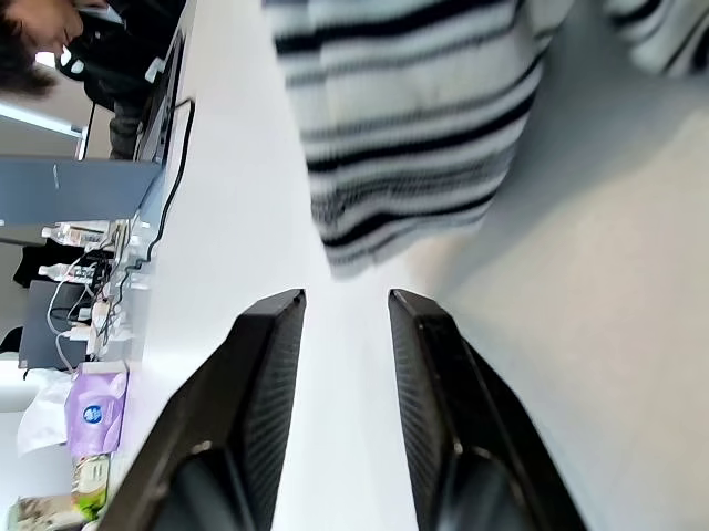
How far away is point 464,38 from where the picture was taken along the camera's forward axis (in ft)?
0.204

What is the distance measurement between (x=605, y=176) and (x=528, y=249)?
0.072 ft

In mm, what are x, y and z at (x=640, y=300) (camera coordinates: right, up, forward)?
(59, -3, 70)

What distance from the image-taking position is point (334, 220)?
8.3 centimetres

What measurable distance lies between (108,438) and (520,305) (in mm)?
710

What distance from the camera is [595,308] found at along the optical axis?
0.247 ft

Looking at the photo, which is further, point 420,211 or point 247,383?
point 420,211

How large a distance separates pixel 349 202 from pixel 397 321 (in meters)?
0.033

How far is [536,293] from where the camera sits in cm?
8.3

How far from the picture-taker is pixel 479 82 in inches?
2.62

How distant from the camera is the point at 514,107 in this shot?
0.227 ft

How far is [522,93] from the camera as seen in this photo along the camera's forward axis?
0.223 ft

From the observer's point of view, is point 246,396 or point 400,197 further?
point 400,197

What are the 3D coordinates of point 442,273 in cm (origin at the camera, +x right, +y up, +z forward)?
(2.6, 0.3, 10.4)

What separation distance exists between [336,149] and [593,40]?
0.066 meters

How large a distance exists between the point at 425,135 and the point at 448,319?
0.134 ft

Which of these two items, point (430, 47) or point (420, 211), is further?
point (420, 211)

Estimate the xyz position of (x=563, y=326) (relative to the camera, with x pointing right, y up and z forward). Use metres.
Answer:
(0.048, -0.010, 0.079)

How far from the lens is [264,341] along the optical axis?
0.223ft

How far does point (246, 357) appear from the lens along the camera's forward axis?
0.064m

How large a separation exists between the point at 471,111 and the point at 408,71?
0.015 metres
